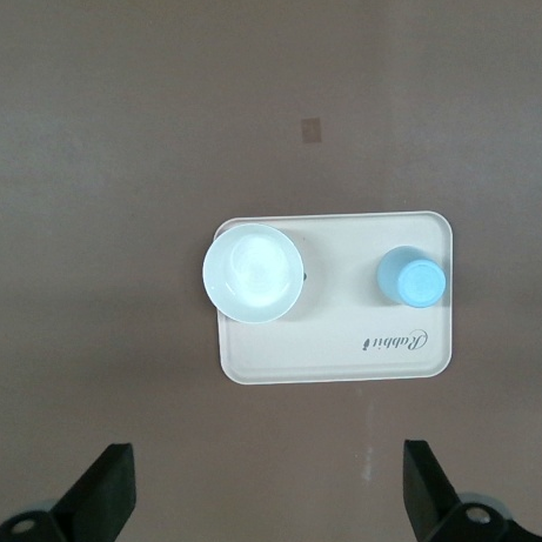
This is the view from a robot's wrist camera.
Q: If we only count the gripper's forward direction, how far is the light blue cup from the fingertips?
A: 348 millimetres along the approach axis.
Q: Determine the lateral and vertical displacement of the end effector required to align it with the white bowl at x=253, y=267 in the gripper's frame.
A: Shift 49 millimetres left and 39 millimetres up.
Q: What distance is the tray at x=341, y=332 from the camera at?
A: It's about 604 millimetres away.
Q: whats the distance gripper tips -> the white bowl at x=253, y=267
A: The white bowl is 419 millimetres away.
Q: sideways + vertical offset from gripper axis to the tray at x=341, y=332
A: You'd move 64 millimetres right and 48 millimetres down.
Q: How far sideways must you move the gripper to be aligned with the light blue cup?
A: 132 millimetres right, more or less.
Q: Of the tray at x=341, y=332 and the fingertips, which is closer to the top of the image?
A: The tray at x=341, y=332 is nearer the top of the image than the fingertips.
